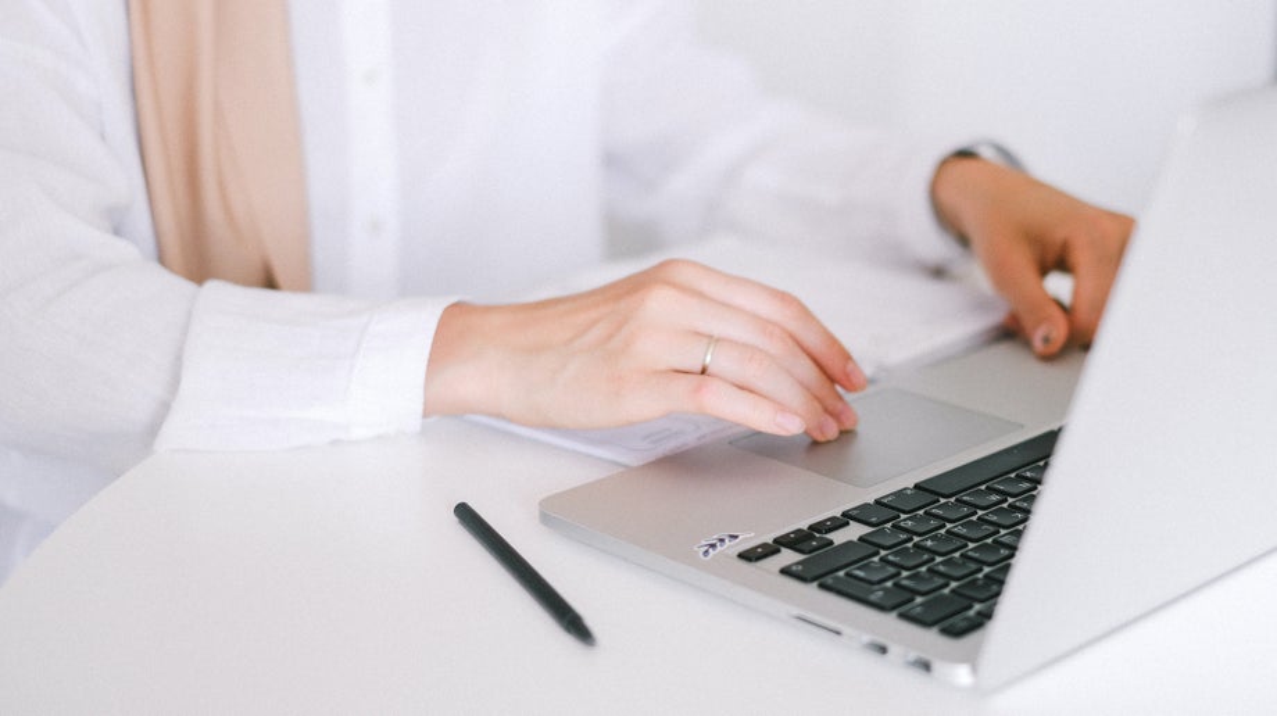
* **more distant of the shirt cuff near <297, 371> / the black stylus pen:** The shirt cuff.
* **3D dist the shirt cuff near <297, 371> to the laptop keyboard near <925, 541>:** 280 millimetres.
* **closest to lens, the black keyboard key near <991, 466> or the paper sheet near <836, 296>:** The black keyboard key.
